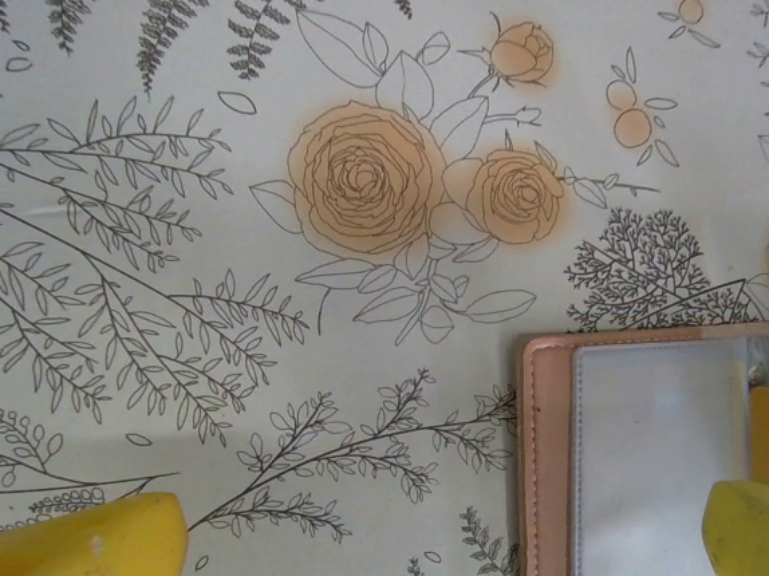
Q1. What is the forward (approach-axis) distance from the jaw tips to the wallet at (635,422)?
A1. Roughly 2.1in

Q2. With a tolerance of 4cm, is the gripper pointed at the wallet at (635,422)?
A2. No

